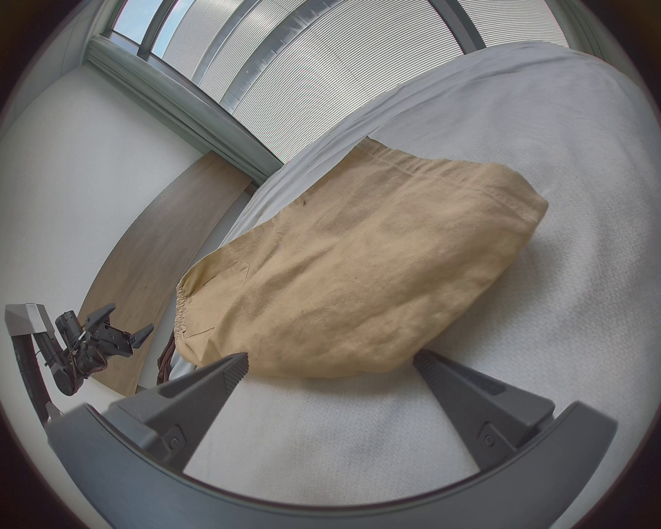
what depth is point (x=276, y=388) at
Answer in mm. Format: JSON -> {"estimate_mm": 122}
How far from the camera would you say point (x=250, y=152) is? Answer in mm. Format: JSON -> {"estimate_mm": 1005}
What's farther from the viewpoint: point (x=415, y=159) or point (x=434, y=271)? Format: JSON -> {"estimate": "point (x=415, y=159)"}
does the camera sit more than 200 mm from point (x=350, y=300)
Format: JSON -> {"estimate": false}
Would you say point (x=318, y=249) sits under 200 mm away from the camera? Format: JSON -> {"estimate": true}
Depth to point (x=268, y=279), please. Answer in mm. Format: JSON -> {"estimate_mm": 163}
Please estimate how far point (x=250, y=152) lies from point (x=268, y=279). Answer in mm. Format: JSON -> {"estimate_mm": 1226}
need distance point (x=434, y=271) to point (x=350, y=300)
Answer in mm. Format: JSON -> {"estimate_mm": 40}
